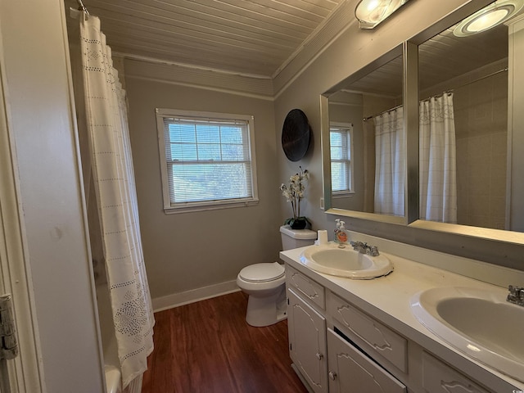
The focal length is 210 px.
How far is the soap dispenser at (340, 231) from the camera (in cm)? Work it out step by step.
Edge pixels: (339, 218), (340, 248)
Physical size ~ 20.2 cm
Size in pixels = sqrt((340 - 339)**2 + (248 - 218)**2) = 30 px
Depth = focal length * physical size / size in pixels = 210 * 20.2 / 30 = 141.4 cm
